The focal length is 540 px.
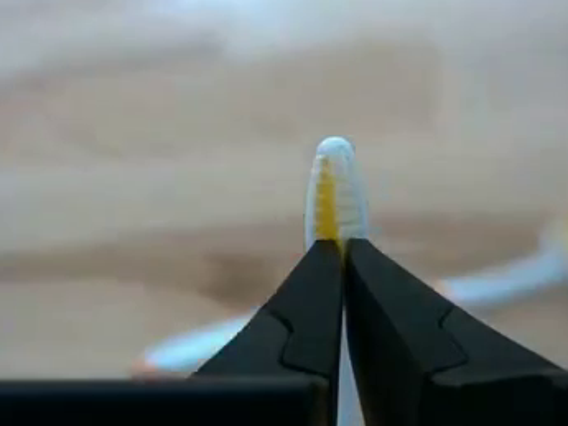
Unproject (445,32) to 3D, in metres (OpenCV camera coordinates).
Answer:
(0.063, -0.071, 0.203)

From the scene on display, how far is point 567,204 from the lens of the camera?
170mm

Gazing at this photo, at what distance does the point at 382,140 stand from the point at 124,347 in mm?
130

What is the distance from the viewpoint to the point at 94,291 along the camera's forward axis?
23.2 cm

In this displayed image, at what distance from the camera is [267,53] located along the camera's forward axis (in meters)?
0.23

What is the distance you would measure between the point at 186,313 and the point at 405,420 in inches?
6.06

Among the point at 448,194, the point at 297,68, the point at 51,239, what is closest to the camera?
the point at 448,194

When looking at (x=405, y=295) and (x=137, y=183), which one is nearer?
(x=405, y=295)

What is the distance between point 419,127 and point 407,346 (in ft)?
0.47

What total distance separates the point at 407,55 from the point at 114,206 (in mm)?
142

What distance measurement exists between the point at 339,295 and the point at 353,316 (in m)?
0.01

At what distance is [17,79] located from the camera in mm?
295

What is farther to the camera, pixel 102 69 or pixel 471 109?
pixel 102 69

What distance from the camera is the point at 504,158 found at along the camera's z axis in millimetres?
181

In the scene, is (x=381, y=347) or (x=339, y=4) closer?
(x=381, y=347)

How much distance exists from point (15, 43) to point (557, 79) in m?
0.28

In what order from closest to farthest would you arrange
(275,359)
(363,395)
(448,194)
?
(275,359) < (363,395) < (448,194)

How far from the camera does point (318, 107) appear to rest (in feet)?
0.71

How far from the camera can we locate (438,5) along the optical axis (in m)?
0.21

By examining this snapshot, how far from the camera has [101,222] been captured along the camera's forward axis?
24.2cm

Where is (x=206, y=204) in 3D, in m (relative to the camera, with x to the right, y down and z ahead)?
(-0.032, -0.004, 0.223)

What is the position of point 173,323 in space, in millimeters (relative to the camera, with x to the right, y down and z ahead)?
(-43, 43, 213)

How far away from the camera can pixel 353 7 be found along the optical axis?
0.22 m
